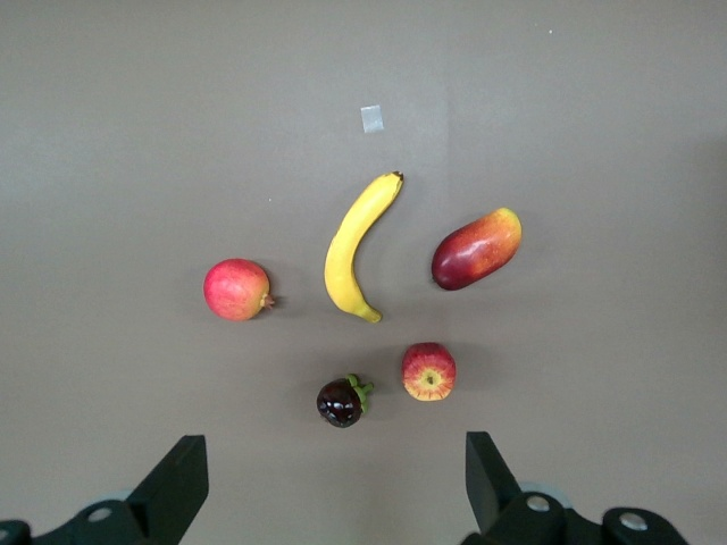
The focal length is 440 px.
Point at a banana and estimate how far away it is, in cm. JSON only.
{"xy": [356, 243], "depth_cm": 53.2}
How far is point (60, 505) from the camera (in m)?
0.663
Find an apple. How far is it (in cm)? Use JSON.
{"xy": [428, 370], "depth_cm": 52.4}
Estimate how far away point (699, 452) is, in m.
0.579
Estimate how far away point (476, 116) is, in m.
0.529
